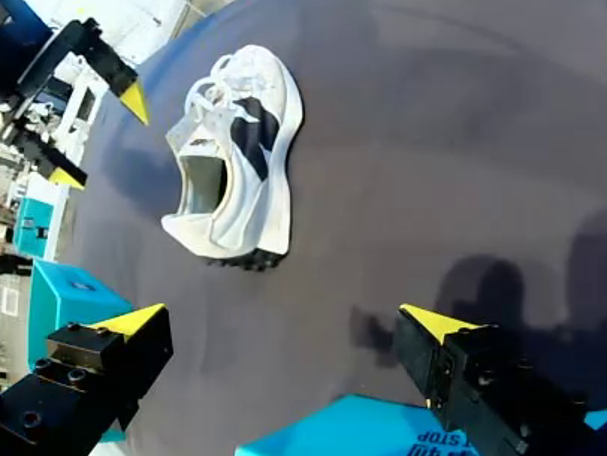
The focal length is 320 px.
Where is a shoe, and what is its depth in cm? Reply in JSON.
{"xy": [232, 138], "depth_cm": 30.1}
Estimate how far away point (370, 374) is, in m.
0.234
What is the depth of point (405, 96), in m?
0.294
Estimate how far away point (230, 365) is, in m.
0.325
